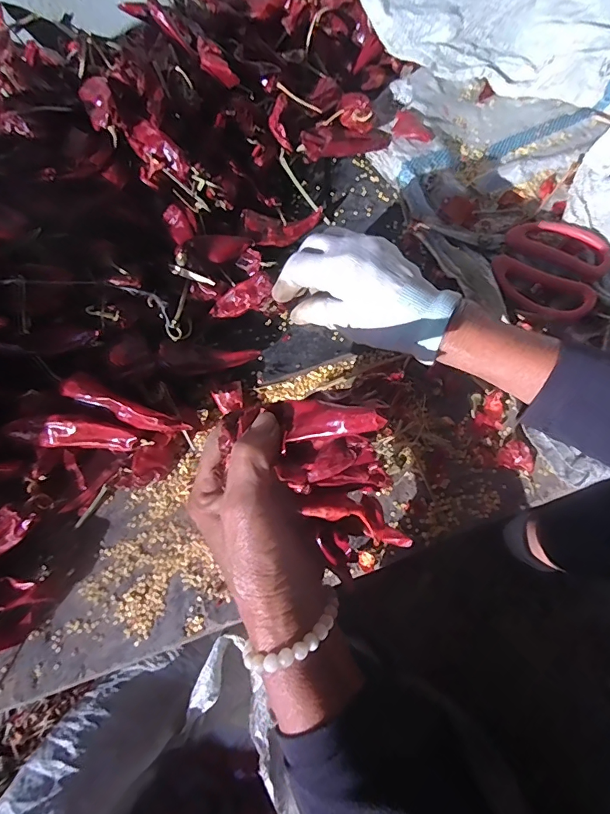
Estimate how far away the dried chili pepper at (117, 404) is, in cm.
35.0
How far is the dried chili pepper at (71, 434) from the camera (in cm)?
35.2
